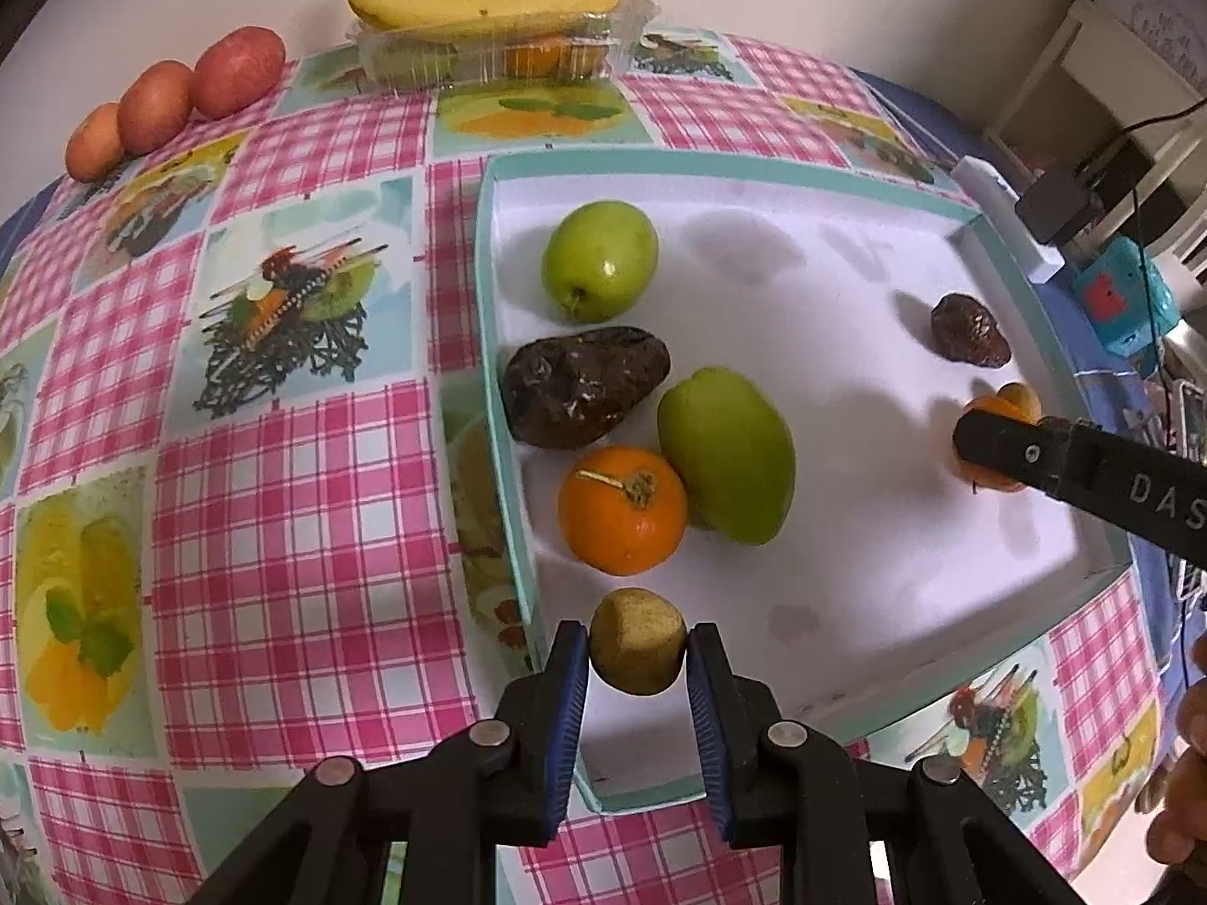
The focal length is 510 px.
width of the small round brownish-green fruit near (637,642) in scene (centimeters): 2.2
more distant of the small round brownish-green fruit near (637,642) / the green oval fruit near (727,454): green oval fruit
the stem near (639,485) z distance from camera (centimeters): 13.2
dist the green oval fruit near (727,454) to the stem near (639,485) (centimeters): 2.6
